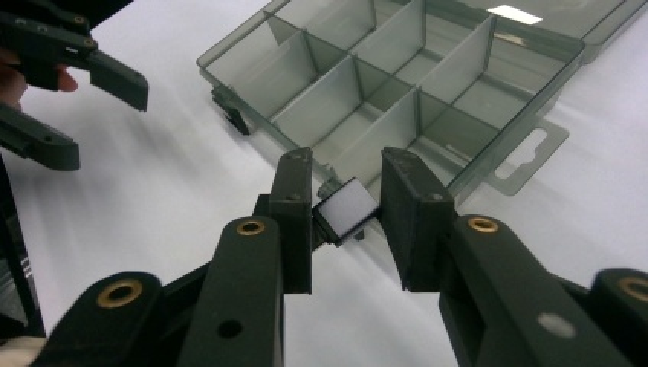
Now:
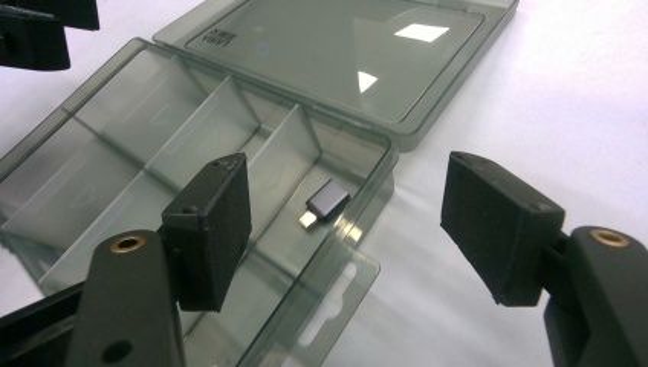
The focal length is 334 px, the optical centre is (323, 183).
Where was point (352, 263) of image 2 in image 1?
[541, 129]
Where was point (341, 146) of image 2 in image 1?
[512, 61]
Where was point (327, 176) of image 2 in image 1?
[493, 89]
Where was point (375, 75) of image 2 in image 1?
[537, 15]
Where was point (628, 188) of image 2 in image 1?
out of view
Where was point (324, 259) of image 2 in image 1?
[522, 121]
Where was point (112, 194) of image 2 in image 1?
[293, 85]
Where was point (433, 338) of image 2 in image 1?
[588, 212]
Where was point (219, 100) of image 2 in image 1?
[410, 12]
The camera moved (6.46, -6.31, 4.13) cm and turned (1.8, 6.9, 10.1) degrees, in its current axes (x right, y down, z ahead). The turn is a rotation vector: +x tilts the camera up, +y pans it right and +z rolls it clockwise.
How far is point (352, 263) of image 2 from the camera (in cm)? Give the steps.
Same point in image 1: (541, 129)
Lens distortion: small
Corrected for the turn = (541, 129) rotated by (-1.8, -6.9, -10.1) degrees = (476, 111)
Parallax in y = 111 − 263 = -152 px
Pixels from centre = 111 − 183 = -72 px
Depth = (focal length × move down − pixels from centre × move ahead) ÷ parallax = (334 × (-6.31) − (-72) × 4.13) ÷ (-152) = (-2107.54 − (-297.36)) ÷ (-152) = -1810.18 ÷ (-152) = 11.9 cm
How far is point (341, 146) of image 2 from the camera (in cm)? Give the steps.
Same point in image 1: (512, 61)
Lens distortion: small
Corrected for the turn = (512, 61) rotated by (-1.8, -6.9, -10.1) degrees = (439, 53)
Parallax in x = 439 − 341 = 98 px
Pixels from centre = 439 − 323 = 116 px
Depth = (focal length × move right − pixels from centre × move ahead) ÷ parallax = (334 × 6.46 − 116 × 4.13) ÷ 98 = (2157.64 − 479.08) ÷ 98 = 1678.56 ÷ 98 = 17.1 cm
